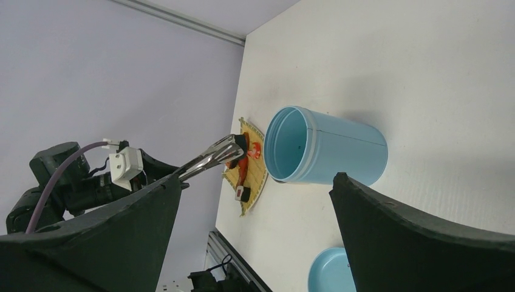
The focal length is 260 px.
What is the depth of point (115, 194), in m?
0.445
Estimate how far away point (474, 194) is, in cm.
29.0
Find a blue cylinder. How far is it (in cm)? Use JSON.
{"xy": [320, 145], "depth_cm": 32.3}
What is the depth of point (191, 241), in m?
0.982
